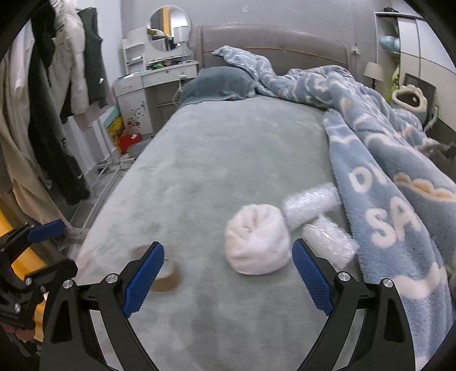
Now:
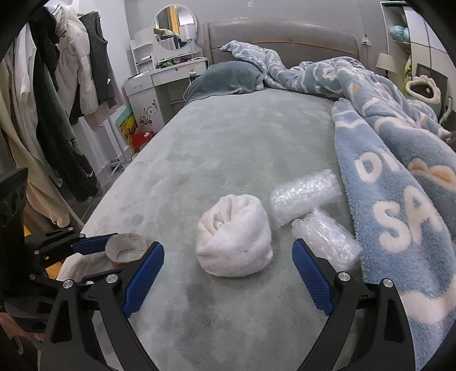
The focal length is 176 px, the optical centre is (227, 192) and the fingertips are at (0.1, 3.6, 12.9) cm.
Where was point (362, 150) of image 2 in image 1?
[355, 165]
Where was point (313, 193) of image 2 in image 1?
[319, 202]
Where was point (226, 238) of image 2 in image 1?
[260, 242]
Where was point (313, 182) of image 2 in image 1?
[319, 193]
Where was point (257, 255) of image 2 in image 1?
[282, 254]
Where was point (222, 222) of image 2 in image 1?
[248, 228]
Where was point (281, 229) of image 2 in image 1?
[293, 232]
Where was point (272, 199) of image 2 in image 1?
[285, 208]
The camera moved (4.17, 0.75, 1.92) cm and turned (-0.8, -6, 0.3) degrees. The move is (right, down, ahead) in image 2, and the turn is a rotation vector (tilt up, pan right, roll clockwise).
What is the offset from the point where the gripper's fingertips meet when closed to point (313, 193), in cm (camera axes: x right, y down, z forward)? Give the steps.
Match in image 1: (319, 202)
Lens distortion: too large to triangulate
Depth by eye ≈ 14.2 cm
Right of the camera ≈ 7.5 cm
Down from the camera ≈ 0.1 cm
From the fingertips = (right, down, depth) − fingertips = (7.5, 0.1, 14.2) − (0.1, 3.6, 12.9) = (7.4, -3.5, 1.3) cm
Between the fingers? no
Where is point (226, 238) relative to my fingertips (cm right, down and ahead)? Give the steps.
Match in image 1: (260, 242)
Lens distortion: small
With the camera's turn undone = (260, 242) rotated by (0.8, 6, -0.3) degrees = (280, 240)
Disparity in x = 280 − 226 = 54 px
Pixels from centre = 280 − 227 = 53 px
Depth = (focal length × move right − pixels from centre × move ahead) / disparity = (176 × 4.17 − 53 × 1.92) / 54 = (733.92 − 101.76) / 54 = 632.16 / 54 = 11.7 cm
Right of the camera = (x − centre x) × depth / focal length = (226 − 227) × 11.7 / 176 = -0.1 cm
Down from the camera = (y − centre y) × depth / focal length = (238 − 192) × 11.7 / 176 = 3.1 cm
From the fingertips = (right, down, depth) − fingertips = (-0.1, 3.1, 11.7) − (0.1, 3.6, 12.9) = (-0.2, -0.5, -1.2) cm
Between the fingers? yes
